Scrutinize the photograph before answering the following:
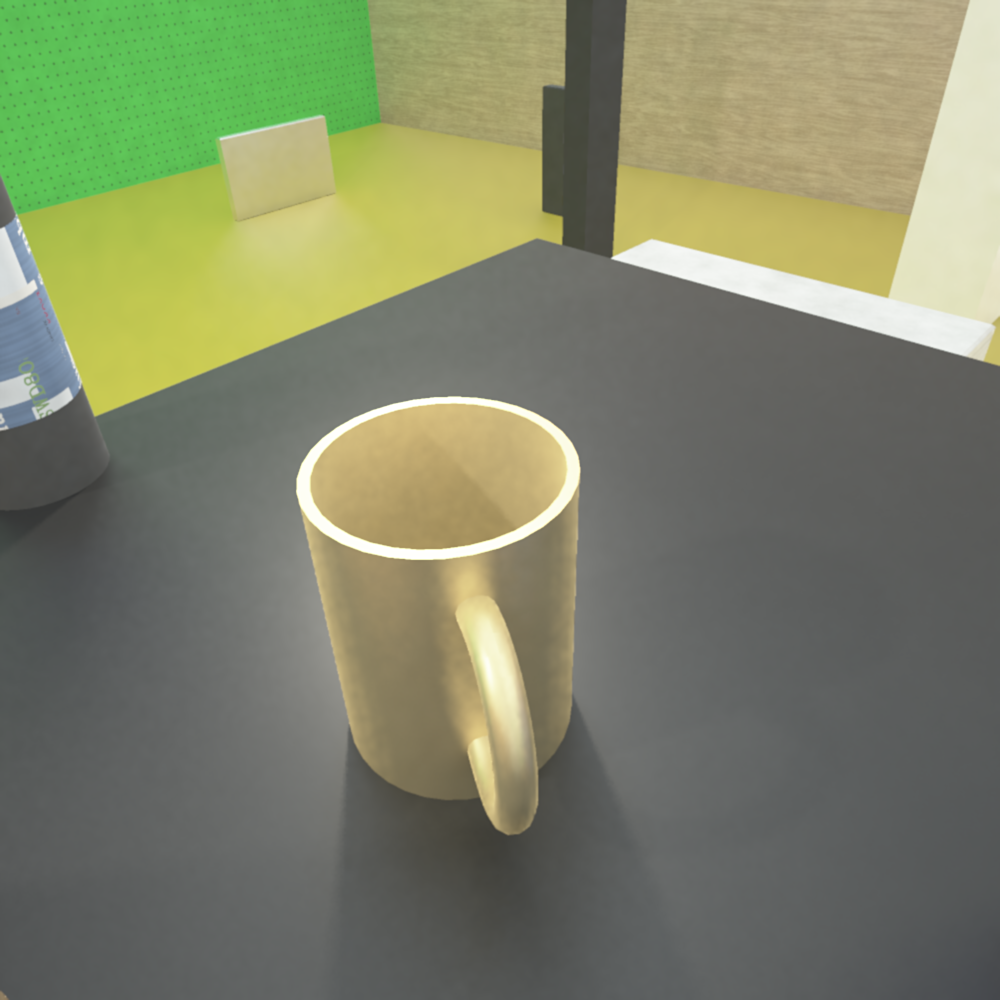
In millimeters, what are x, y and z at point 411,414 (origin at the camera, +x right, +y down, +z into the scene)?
(-26, -25, 232)

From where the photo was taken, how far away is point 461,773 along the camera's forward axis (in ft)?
0.737

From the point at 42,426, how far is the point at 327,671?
0.176m

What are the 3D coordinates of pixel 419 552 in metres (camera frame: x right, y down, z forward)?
(-0.018, 0.012, 0.179)

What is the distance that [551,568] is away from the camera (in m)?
0.196

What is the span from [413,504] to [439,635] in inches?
2.70

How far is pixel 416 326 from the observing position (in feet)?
1.624

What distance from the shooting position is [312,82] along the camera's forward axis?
4020 mm

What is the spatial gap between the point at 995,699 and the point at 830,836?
0.267 feet

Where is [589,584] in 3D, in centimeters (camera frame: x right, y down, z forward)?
(3.4, 3.2, 30.4)

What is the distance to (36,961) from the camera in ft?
0.655

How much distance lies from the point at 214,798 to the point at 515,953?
0.324 ft

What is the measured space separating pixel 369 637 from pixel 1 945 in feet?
0.405

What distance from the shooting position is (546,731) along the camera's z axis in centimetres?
23.3

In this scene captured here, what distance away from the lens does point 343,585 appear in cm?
19.2

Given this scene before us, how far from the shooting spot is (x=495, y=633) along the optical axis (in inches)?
6.83

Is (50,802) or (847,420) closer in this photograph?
(50,802)

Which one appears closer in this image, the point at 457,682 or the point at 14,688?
the point at 457,682

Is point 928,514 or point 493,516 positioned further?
point 928,514

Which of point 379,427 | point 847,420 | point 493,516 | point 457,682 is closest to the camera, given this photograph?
point 457,682

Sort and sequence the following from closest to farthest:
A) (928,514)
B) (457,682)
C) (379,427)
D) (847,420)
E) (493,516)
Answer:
1. (457,682)
2. (379,427)
3. (493,516)
4. (928,514)
5. (847,420)

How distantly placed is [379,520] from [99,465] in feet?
0.645

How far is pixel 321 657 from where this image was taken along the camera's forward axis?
0.278 meters
